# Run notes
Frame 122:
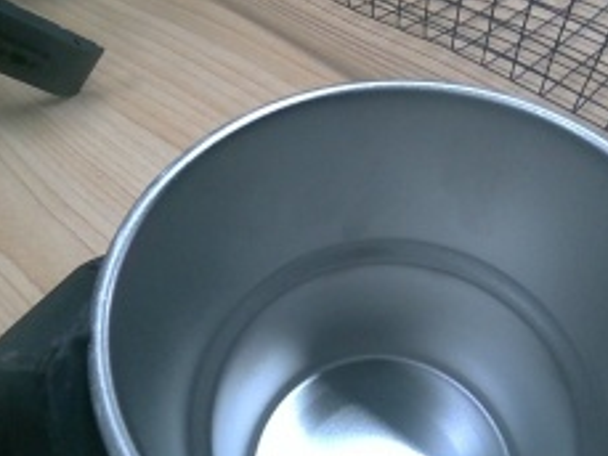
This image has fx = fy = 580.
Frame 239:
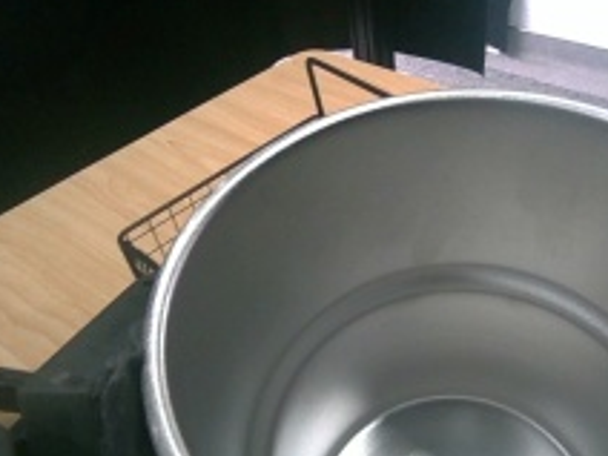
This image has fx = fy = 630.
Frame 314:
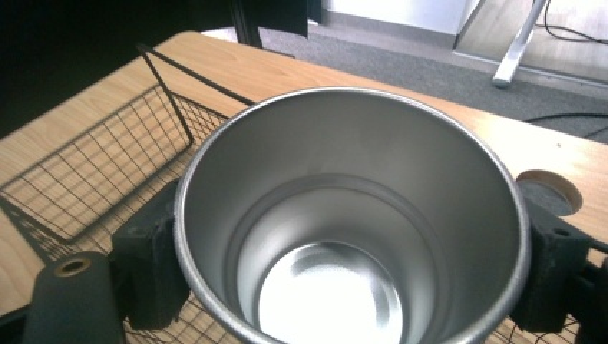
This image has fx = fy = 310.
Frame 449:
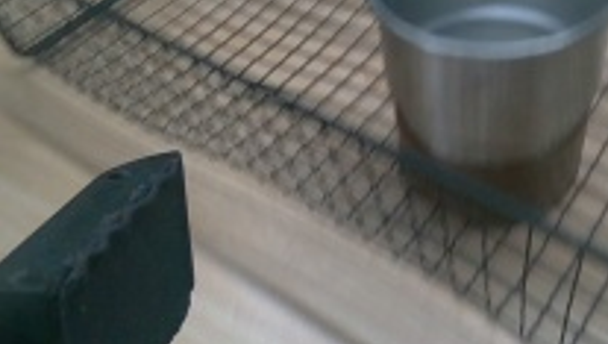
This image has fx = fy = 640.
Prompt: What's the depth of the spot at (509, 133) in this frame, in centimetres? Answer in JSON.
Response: {"estimate_cm": 18.9}

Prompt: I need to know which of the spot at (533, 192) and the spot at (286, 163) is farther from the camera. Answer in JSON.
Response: {"estimate": "spot at (286, 163)"}

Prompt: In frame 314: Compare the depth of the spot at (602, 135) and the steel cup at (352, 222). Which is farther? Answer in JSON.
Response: {"estimate": "spot at (602, 135)"}

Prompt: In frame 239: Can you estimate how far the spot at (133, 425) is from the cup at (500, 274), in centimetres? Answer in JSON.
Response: {"estimate_cm": 6.9}

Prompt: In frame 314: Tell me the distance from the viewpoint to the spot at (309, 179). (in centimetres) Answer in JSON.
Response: {"estimate_cm": 11.2}

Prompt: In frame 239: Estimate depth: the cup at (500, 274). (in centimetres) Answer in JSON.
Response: {"estimate_cm": 11.1}

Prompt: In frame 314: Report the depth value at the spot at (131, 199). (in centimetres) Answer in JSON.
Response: {"estimate_cm": 29.7}

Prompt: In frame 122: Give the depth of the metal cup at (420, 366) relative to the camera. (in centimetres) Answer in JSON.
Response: {"estimate_cm": 12.6}

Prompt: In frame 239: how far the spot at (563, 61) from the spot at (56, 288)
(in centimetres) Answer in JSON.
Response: {"estimate_cm": 187.4}

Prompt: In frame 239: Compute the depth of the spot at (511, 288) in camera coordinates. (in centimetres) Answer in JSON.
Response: {"estimate_cm": 11.1}

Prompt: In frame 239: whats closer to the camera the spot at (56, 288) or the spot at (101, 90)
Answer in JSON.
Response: {"estimate": "spot at (56, 288)"}

